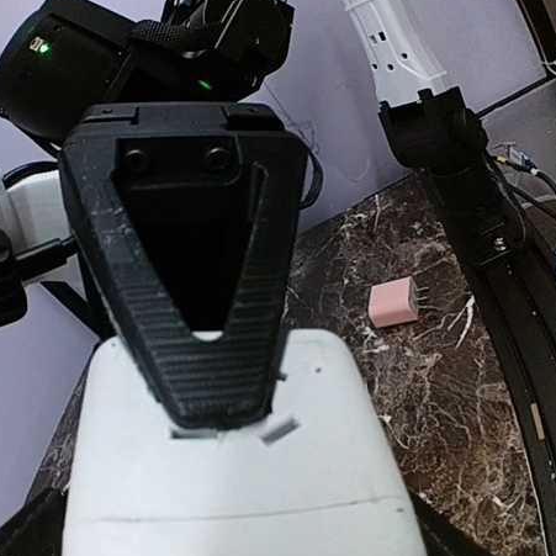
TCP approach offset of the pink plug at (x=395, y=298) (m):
0.28
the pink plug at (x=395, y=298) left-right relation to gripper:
right
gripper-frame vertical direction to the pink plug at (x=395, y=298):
down
